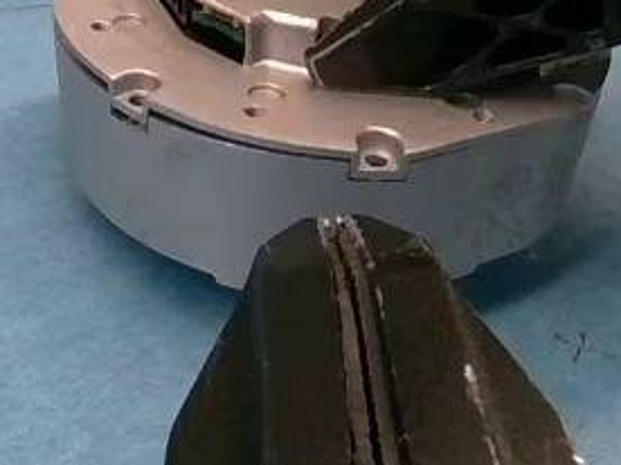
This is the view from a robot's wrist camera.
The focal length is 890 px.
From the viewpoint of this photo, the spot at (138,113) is 4.7 inches away.
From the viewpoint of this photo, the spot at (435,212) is 5.0 inches away.
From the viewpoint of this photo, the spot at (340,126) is 4.7 inches away.
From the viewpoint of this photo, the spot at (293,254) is 3.4 inches away.
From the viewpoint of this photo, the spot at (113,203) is 5.2 inches away.
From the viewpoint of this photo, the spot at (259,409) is 2.7 inches away.
